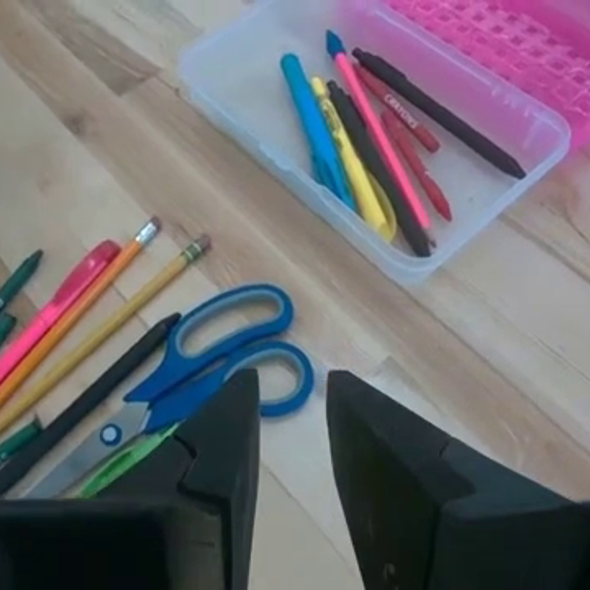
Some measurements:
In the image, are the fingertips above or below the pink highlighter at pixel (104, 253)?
In the image, the fingertips are below the pink highlighter at pixel (104, 253).

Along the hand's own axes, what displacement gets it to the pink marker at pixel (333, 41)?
The hand-frame displacement from the fingertips to the pink marker at pixel (333, 41) is 5.3 cm to the right, 9.4 cm up and 31.4 cm forward.

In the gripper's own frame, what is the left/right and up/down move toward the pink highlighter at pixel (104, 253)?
It's 9.3 cm to the left and 3.0 cm down.

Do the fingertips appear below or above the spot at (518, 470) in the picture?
The fingertips appear above the spot at (518, 470) in the picture.

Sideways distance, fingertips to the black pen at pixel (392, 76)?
About 9.0 cm to the right, I think.

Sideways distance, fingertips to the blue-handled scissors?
About 3.9 cm to the left, I think.

